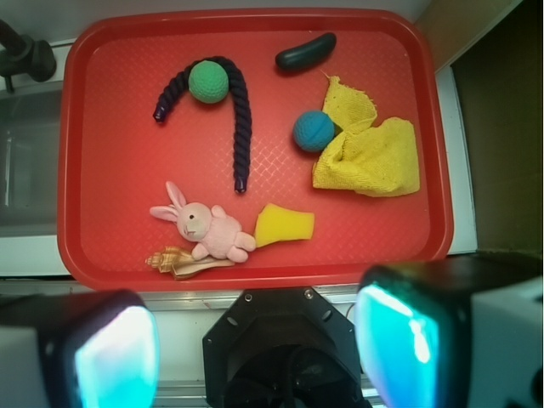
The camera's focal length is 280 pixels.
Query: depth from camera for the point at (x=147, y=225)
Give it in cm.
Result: ~29.1 centimetres.
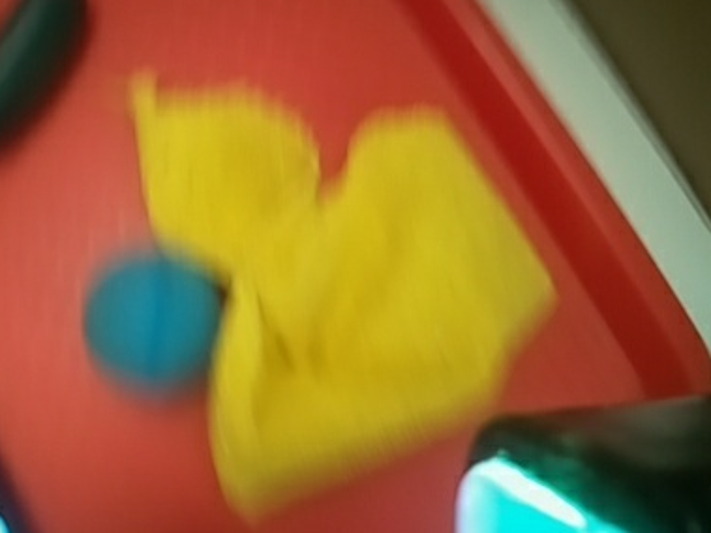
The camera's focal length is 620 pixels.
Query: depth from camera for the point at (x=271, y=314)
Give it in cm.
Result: ~17.0 centimetres.
